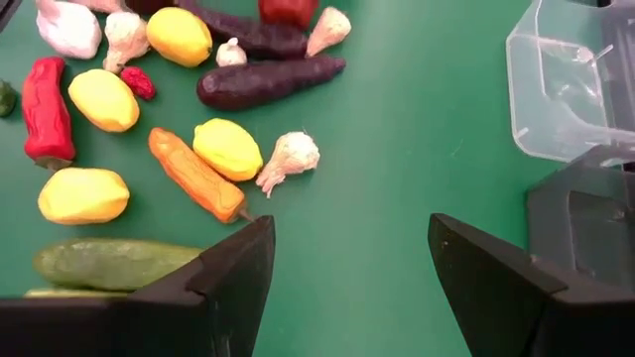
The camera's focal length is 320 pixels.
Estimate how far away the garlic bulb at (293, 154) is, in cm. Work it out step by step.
Real size ≈ 6.6 cm
Edge pixels: (257, 178), (313, 142)
Size in the image = √((313 - 257)² + (178 - 142)²) = 67 px
Depth = focal length · real size / size in the image = 320 · 6.6 / 67 = 31.5 cm
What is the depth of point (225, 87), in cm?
32.3
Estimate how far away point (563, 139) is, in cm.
34.0
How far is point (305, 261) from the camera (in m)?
0.31
